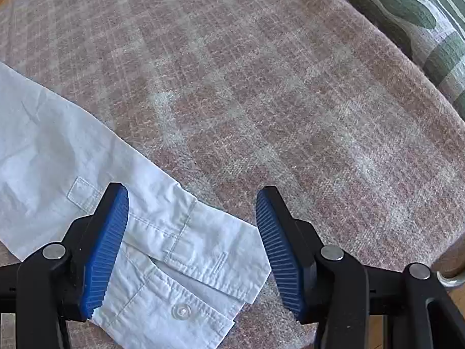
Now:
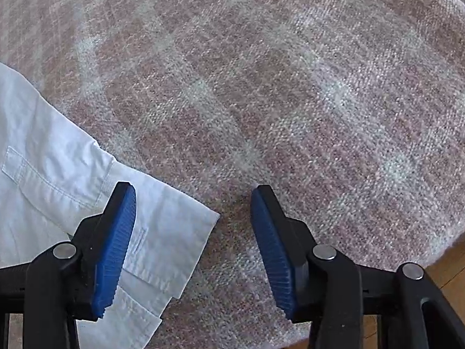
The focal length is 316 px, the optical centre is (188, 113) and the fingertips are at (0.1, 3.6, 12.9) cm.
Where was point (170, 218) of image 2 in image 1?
[247, 246]
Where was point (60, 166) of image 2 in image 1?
[144, 201]
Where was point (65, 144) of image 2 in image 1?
[148, 183]
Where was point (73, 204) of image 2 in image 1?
[159, 234]
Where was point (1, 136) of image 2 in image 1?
[64, 165]
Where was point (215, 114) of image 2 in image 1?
[281, 173]
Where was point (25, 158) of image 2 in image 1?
[97, 189]
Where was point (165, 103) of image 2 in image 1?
[240, 160]
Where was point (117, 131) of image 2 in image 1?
[197, 177]
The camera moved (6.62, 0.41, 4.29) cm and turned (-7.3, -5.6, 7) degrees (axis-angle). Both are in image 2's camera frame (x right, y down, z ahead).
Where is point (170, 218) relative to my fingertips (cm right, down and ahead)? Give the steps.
Match in image 1: (247, 246)
Lens distortion: large, but it mostly cancels out here
Corrected for the turn = (247, 246) rotated by (7.3, 5.6, -7) degrees = (290, 194)
Disparity in x = 290 − 170 = 120 px
Pixels from centre = 290 − 188 = 102 px
Depth = (focal length × move right − pixels from centre × move ahead) ÷ disparity = (316 × 6.62 − 102 × 4.29) ÷ 120 = (2091.92 − 437.58) ÷ 120 = 1654.34 ÷ 120 = 13.8 cm
Right of the camera ≈ -0.8 cm
Down from the camera ≈ 4.8 cm
Offset = (right, down, depth) − fingertips = (-0.8, 4.8, 13.8) − (0.1, 3.6, 12.9) = (-0.9, 1.2, 0.9) cm
Between the fingers? maybe
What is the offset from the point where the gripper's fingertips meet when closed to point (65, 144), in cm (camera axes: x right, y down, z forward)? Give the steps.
Match in image 1: (148, 183)
Lens distortion: small
Corrected for the turn = (148, 183) rotated by (7.3, 5.6, -7) degrees = (186, 144)
Disparity in x = 186 − 65 = 121 px
Pixels from centre = 186 − 188 = -2 px
Depth = (focal length × move right − pixels from centre × move ahead) ÷ disparity = (316 × 6.62 − (-2) × 4.29) ÷ 121 = (2091.92 − (-8.58)) ÷ 121 = 2100.5 ÷ 121 = 17.4 cm
Right of the camera ≈ -7.2 cm
Down from the camera ≈ 1.8 cm
Offset = (right, down, depth) − fingertips = (-7.2, 1.8, 17.4) − (0.1, 3.6, 12.9) = (-7.3, -1.8, 4.5) cm
Between the fingers? no
